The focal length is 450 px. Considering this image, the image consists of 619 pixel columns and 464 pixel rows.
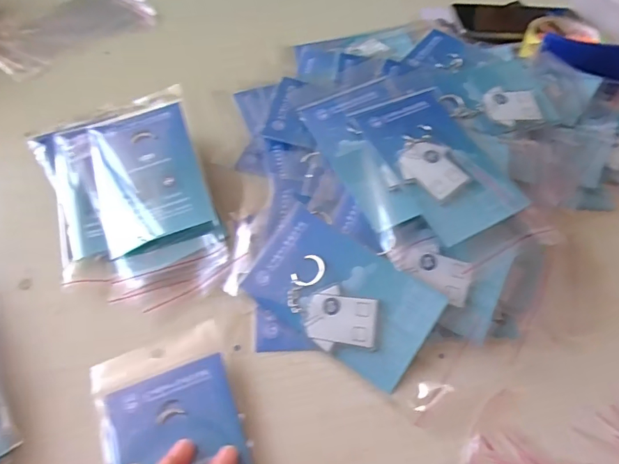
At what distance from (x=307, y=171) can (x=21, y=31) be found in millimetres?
444

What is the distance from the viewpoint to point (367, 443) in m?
0.29

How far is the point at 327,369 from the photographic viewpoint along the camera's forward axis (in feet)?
1.04

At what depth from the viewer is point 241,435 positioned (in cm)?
29.0

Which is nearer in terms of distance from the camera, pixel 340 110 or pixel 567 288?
pixel 567 288

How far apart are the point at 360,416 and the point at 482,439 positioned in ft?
0.26

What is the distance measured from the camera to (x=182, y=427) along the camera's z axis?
0.952 feet

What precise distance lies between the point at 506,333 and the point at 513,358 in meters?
0.02

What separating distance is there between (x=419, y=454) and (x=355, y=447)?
42mm

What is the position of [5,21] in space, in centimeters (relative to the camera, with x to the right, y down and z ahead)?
(-38.8, -26.9, 57.9)

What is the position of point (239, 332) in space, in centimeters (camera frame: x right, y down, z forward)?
(-5.2, 7.4, 33.4)

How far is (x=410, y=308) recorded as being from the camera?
0.33 metres

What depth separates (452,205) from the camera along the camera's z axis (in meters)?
0.34

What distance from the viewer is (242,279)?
0.35 metres

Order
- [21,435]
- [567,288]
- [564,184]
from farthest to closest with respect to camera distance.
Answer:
[564,184]
[567,288]
[21,435]

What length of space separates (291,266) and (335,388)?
0.312 feet

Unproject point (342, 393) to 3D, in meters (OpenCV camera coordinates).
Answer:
(0.023, 0.111, 0.309)

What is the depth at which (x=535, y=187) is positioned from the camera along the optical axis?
14.67 inches

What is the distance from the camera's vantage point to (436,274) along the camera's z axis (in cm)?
33.9

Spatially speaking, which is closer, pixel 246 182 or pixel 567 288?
pixel 567 288

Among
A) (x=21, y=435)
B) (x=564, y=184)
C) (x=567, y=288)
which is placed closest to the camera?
(x=21, y=435)

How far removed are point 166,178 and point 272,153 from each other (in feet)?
0.32
